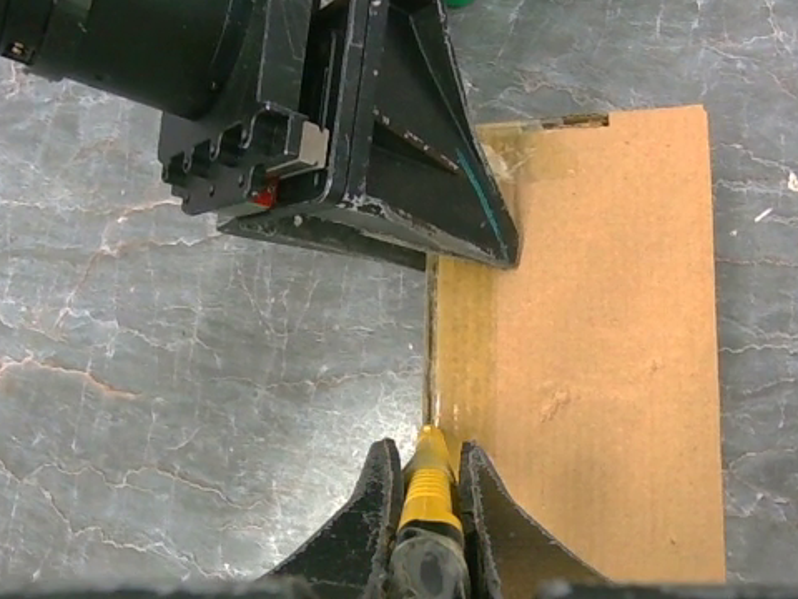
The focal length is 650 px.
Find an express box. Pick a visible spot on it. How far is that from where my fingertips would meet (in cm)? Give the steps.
Where the fingertips would meet: at (434, 463), depth ~ 14.9 cm
Express box: at (614, 351), depth ~ 21.0 cm
Forward = object depth - fingertip depth = 21.0 - 14.9 = 6.1 cm
Right of the fingertips ~ 5.7 cm
Down from the fingertips ~ -2.8 cm
Distance = sqrt(forward**2 + right**2 + down**2) = sqrt(6.1**2 + 5.7**2 + (-2.8)**2) = 8.8 cm
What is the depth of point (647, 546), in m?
0.202
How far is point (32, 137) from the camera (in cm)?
33.5
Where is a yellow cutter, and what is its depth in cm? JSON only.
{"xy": [428, 513], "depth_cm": 10.1}
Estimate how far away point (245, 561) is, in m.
0.279
